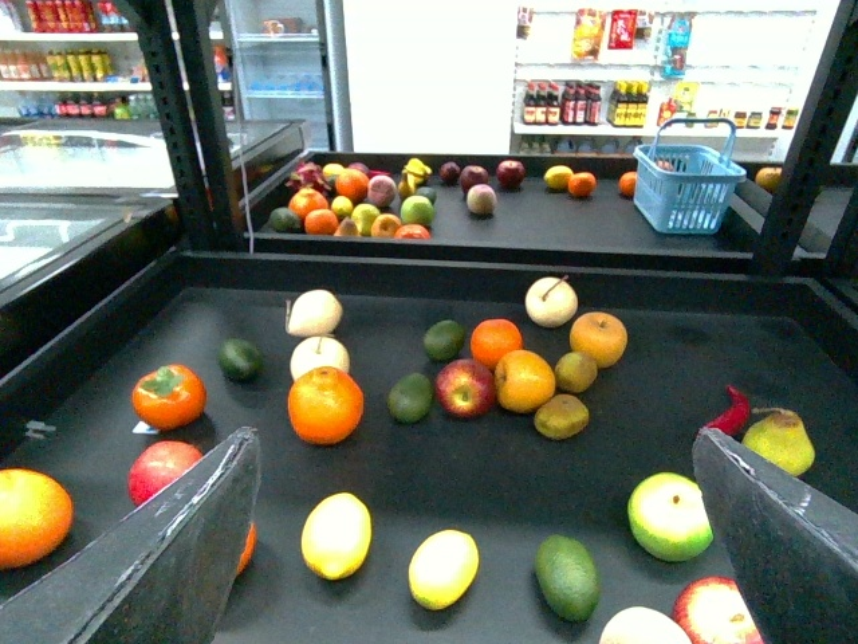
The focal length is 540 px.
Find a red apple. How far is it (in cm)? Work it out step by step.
Pixel: (464, 387)
Opposite edges: (465, 358), (465, 417)
Size in pixels = 417 - 358 = 59 px
Real size ~ 7.9 cm
Distance = focal length * real size / size in pixels = 540 * 7.9 / 59 = 72.3 cm
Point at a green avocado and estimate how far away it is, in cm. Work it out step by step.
Pixel: (567, 576)
Opposite edges: (540, 588), (596, 568)
Size in pixels = sqrt((596 - 540)**2 + (588 - 568)**2) = 59 px
Real size ~ 5.5 cm
Distance = focal length * real size / size in pixels = 540 * 5.5 / 59 = 50.3 cm
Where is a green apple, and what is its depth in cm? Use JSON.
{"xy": [668, 515], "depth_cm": 52.9}
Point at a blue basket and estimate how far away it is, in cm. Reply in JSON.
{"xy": [685, 185], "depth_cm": 123.0}
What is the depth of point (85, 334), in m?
0.82
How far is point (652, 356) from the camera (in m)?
0.85
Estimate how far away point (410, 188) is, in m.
1.52
